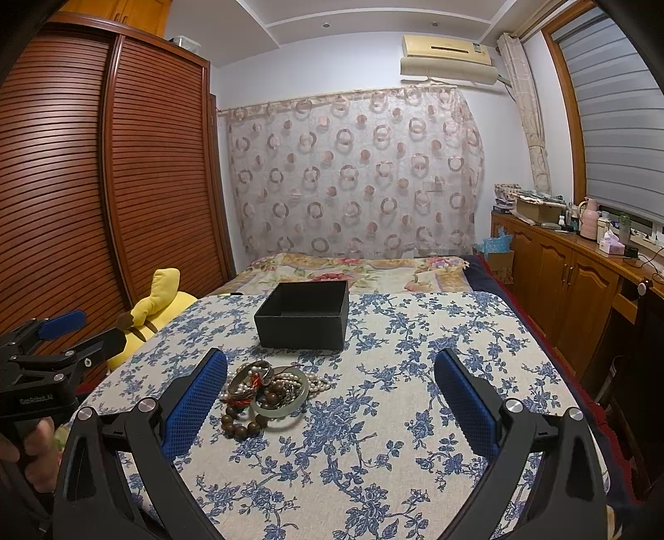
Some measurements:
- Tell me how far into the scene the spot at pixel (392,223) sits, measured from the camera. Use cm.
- Approximately 216.0 centimetres.
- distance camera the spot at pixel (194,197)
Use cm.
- The spot at pixel (194,197) sits about 117.4 centimetres away.
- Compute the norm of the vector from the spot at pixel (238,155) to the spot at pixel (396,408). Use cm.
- I get 249.1 centimetres.
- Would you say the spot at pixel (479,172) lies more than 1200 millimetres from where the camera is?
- yep
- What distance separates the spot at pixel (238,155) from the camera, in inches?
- 83.8 inches from the camera.
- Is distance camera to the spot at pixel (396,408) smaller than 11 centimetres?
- nope
